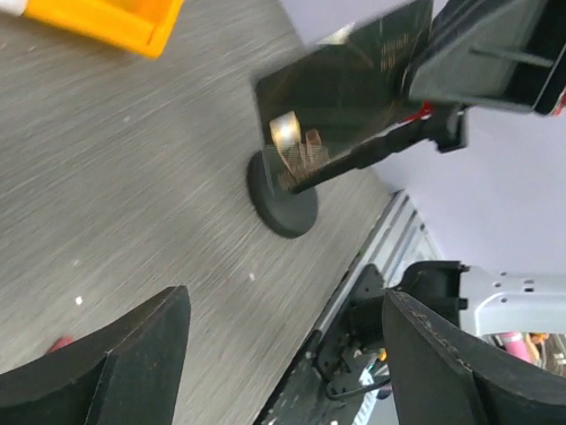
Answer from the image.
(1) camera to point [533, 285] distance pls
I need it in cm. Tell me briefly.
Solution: 47.3 centimetres from the camera.
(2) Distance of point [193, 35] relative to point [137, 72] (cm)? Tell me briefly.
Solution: Around 10.9 centimetres.
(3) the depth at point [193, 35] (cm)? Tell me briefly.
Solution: Roughly 55.5 centimetres.
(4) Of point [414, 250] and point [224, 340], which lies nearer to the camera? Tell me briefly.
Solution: Point [224, 340].
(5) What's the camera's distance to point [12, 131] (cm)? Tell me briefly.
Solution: Roughly 36.7 centimetres from the viewpoint.
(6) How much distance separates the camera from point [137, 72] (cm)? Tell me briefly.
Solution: 47.6 centimetres, roughly.
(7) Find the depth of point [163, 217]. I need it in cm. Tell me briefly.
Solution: Roughly 44.6 centimetres.
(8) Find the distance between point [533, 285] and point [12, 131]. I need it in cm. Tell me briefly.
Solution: roughly 48.0 centimetres
